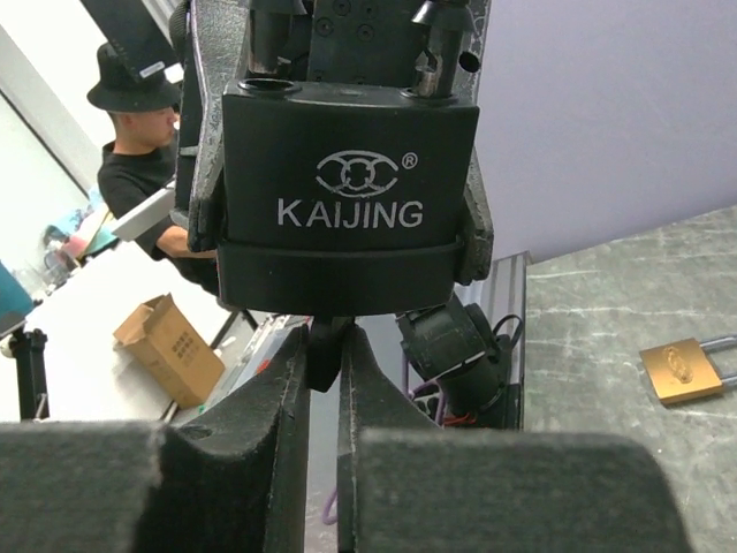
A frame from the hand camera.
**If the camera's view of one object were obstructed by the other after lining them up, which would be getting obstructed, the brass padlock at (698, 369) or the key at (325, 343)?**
The brass padlock

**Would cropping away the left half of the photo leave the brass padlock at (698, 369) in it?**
Yes

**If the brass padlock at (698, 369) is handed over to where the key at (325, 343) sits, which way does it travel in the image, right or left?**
Left

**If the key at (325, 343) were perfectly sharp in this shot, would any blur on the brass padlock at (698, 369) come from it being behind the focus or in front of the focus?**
Behind the focus

